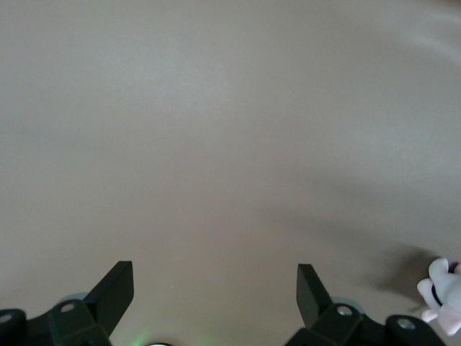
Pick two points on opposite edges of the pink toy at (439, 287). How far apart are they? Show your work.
True span ≈ 12.6 cm
Opposite edges: (439, 258), (439, 323)
Span in the image = 323 − 258 = 65 px
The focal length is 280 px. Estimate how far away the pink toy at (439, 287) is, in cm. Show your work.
Depth = focal length × true span ÷ span in the image = 280 × 12.6 ÷ 65 = 54.3 cm
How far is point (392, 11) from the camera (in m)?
0.521
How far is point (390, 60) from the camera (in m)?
0.536
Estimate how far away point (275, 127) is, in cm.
57.7
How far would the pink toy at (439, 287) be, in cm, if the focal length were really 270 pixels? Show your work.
Depth = focal length × true span ÷ span in the image = 270 × 12.6 ÷ 65 = 52.3 cm
